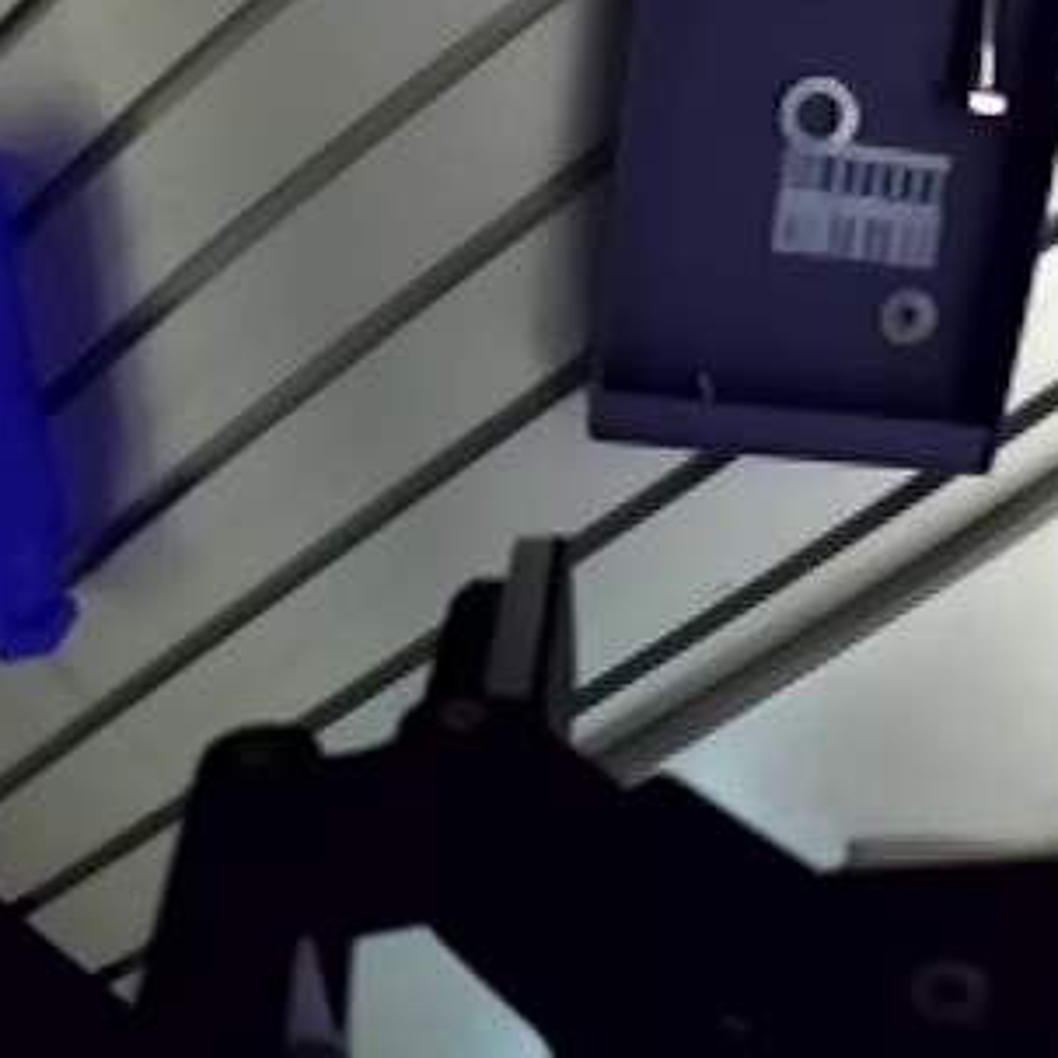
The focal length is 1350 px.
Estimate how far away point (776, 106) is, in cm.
38.4
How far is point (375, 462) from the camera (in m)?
0.432
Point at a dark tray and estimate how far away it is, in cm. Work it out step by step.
Location: (818, 249)
Endpoints: (631, 80), (1057, 131)
Span in the image = √((1057 − 631)² + (131 − 80)²) = 429 px
Actual span ≈ 12.5 cm
Depth = focal length × actual span ÷ span in the image = 1350 × 12.5 ÷ 429 = 39.3 cm
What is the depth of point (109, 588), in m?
0.448
